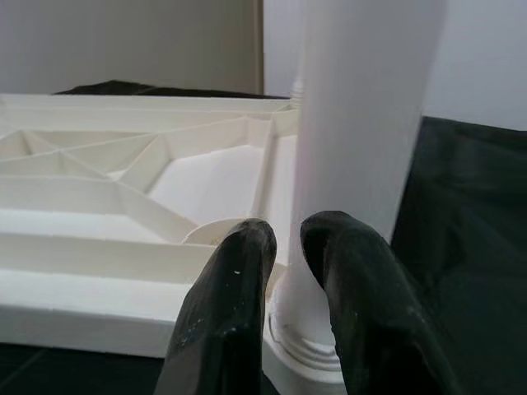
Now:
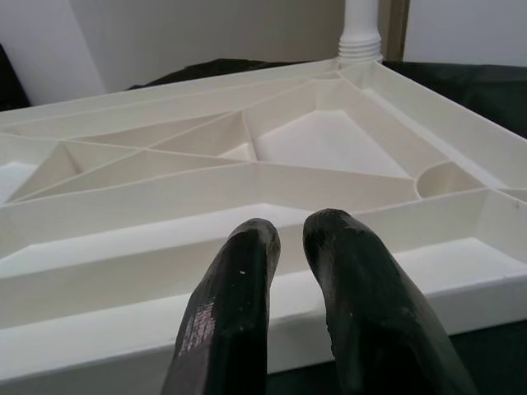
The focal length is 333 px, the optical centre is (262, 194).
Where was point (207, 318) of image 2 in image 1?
on the gripper
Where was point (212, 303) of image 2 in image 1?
on the gripper
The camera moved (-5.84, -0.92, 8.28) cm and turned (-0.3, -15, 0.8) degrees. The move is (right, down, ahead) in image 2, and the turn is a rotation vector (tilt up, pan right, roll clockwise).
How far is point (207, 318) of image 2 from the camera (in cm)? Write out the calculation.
In image 1: it moves with the camera, so can't triangulate
Depth by eye ~ 6.0 cm
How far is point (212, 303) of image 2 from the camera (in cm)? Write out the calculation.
In image 1: it moves with the camera, so can't triangulate
Depth by eye ~ 6.3 cm
